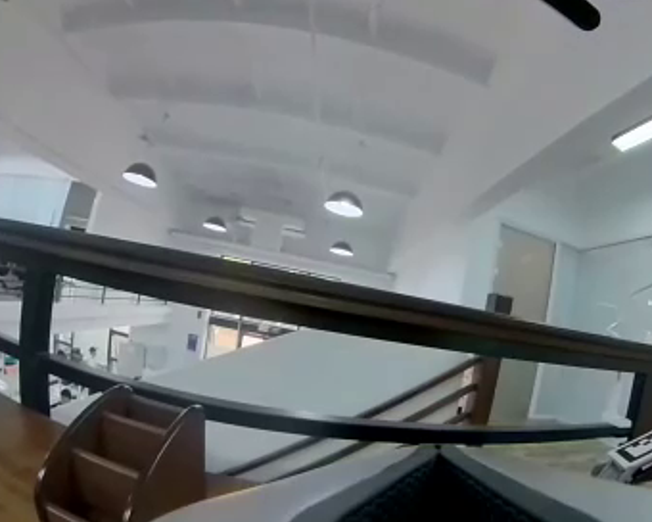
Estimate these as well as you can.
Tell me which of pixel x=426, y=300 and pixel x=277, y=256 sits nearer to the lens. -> Pixel x=426, y=300.
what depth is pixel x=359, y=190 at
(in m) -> Approximately 6.24 metres.
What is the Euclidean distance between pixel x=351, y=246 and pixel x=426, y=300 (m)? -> Approximately 6.24 metres.
